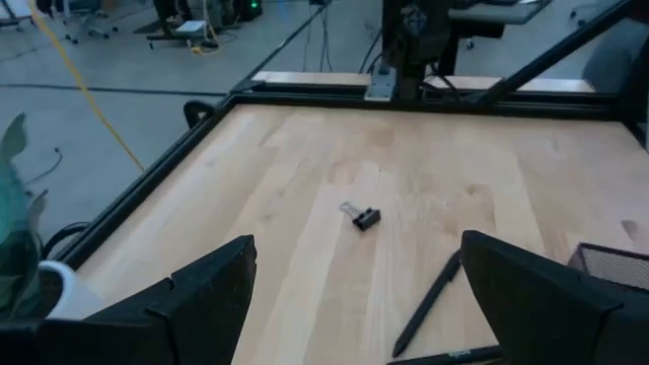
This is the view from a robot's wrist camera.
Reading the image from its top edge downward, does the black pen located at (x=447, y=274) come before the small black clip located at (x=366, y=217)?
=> no
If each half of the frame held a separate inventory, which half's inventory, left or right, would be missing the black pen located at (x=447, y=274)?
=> left
